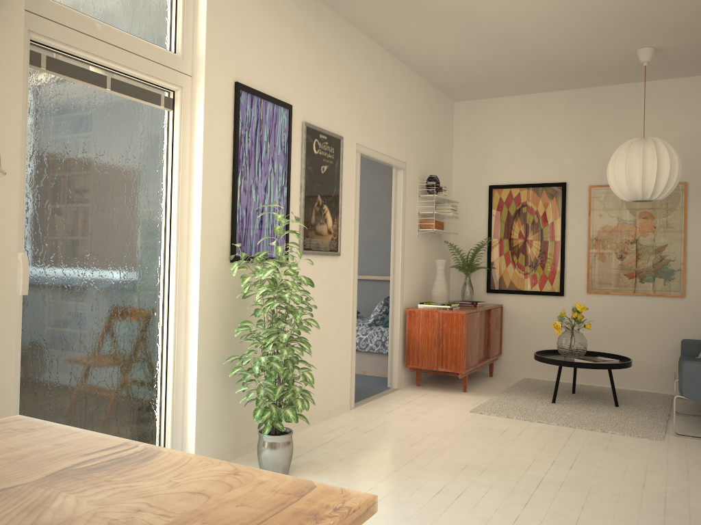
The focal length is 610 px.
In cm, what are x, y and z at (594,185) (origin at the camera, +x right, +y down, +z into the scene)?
(237, -71, 590)

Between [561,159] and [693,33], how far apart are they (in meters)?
1.74

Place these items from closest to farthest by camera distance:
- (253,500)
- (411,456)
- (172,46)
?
(253,500) < (172,46) < (411,456)

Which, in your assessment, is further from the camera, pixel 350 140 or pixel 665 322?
pixel 665 322

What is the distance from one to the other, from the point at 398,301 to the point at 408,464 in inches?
84.8

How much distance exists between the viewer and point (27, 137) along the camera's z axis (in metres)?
2.39

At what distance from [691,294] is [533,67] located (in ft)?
8.21

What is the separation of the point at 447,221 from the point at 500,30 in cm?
233

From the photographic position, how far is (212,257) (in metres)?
3.22

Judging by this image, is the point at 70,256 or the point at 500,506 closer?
the point at 70,256

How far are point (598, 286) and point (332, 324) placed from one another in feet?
9.71

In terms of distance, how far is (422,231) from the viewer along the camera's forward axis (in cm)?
586

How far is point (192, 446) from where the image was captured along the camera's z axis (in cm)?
313

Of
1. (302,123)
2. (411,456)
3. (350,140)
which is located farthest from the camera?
(350,140)

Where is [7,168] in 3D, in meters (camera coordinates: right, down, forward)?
(-1.26, -0.33, 2.23)

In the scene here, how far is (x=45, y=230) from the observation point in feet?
8.19

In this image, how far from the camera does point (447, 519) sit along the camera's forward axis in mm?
2661

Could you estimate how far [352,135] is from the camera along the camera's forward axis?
15.0ft

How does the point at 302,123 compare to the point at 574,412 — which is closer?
the point at 302,123

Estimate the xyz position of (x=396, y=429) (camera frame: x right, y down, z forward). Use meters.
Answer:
(0.31, 1.16, 4.10)

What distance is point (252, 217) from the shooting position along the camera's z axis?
3491 mm

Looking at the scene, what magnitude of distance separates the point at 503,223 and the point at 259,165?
350 cm

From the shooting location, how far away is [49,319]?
2.52 metres
